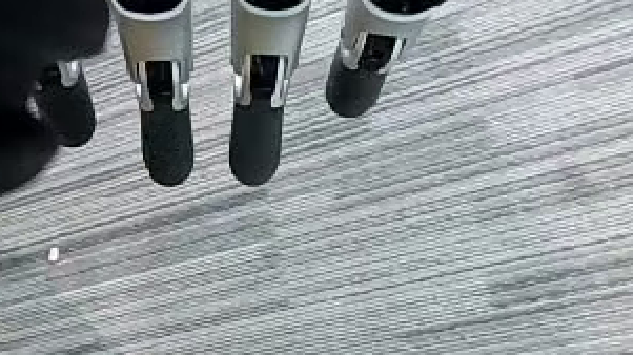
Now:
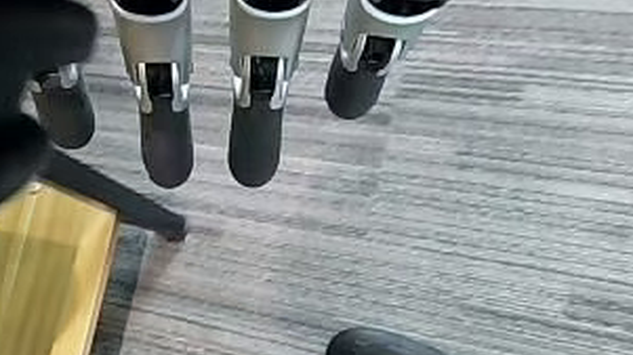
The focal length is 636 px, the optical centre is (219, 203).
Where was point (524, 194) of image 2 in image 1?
[408, 211]
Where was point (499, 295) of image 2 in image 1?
[428, 311]
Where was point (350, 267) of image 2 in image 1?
[286, 340]
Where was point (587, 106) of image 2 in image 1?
[428, 110]
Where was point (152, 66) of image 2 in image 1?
on the gripper
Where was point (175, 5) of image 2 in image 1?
on the gripper
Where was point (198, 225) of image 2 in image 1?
out of view
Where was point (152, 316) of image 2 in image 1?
out of view
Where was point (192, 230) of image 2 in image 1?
out of view
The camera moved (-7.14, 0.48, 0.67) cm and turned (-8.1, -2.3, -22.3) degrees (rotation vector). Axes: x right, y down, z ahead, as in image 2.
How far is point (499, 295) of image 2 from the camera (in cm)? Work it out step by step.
Match in image 1: (428, 311)
Lens distortion: small
With the camera's turn undone = (428, 311) rotated by (8.1, 2.3, 22.3) degrees = (412, 298)
Shift in x = 412 − 499 = -87 px
Pixels from centre = 412 − 219 = 193 px
Depth = (focal length × move right − pixels from centre × move ahead) / shift = (636 × (-7.14) − 193 × 0.67) / (-87) = (-4541.04 − 129.31) / (-87) = -4670.35 / (-87) = 53.7 cm
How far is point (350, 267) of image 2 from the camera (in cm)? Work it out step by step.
Match in image 1: (286, 340)
Lens distortion: small
With the camera's turn undone = (286, 340) rotated by (8.1, 2.3, 22.3) degrees = (271, 270)
Shift in x = 271 − 350 = -79 px
Pixels from centre = 271 − 219 = 52 px
Depth = (focal length × move right − pixels from centre × move ahead) / shift = (636 × (-7.14) − 52 × 0.67) / (-79) = (-4541.04 − 34.84) / (-79) = -4575.88 / (-79) = 57.9 cm
